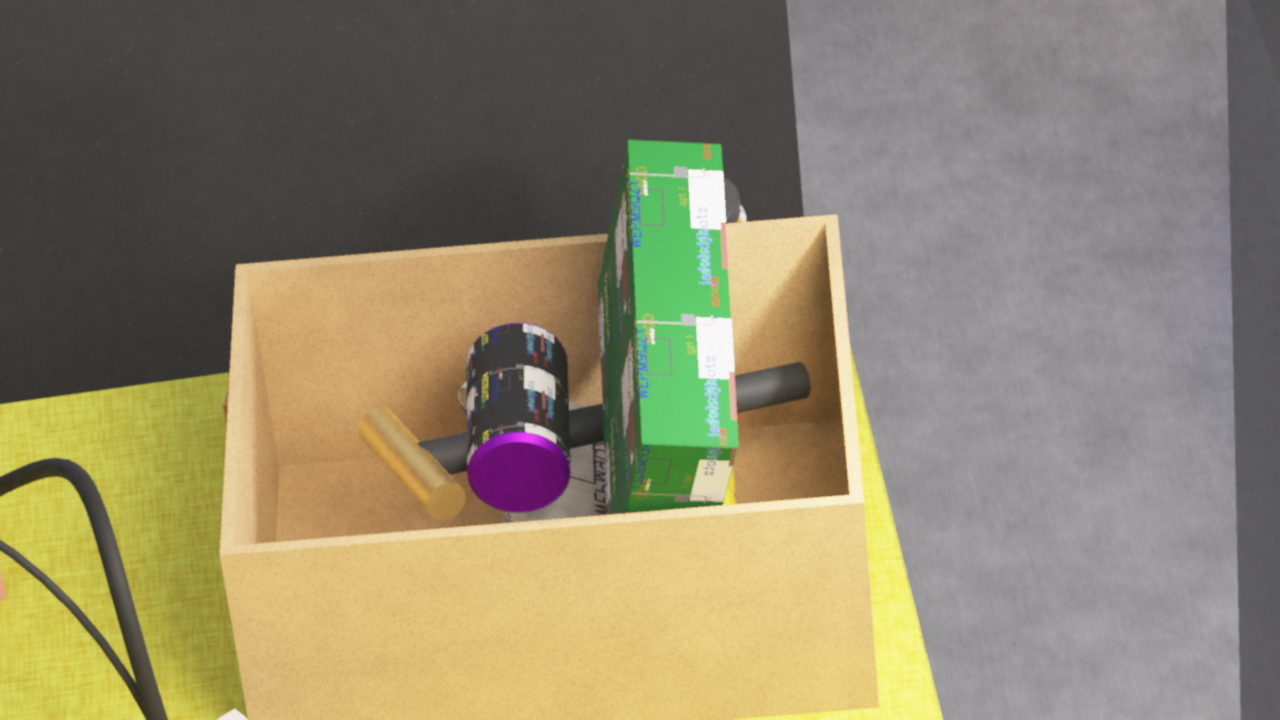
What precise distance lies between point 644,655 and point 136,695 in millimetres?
330

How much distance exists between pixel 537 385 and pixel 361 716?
24.0 centimetres

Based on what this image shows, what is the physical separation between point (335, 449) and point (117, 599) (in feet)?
1.425

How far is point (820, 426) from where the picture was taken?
3637 mm

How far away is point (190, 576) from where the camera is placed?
11.721 ft

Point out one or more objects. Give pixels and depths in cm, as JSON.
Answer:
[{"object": "can", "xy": [518, 418], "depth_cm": 340.4}]

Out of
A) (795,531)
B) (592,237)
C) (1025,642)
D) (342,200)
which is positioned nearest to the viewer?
(795,531)

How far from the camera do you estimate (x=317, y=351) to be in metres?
3.593

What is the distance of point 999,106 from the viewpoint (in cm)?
544.1

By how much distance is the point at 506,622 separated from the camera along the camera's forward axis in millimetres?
3360

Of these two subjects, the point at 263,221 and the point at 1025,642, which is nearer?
the point at 263,221

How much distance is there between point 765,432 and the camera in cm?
363.7

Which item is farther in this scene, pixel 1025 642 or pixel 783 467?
pixel 1025 642

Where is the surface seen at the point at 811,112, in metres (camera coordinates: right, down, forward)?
(0.175, -0.252, 5.461)

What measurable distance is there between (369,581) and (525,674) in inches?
4.90

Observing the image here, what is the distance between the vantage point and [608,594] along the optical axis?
3348mm

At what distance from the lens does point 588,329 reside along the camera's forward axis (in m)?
3.587

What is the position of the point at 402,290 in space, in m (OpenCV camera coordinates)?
(-0.158, -0.046, 3.563)
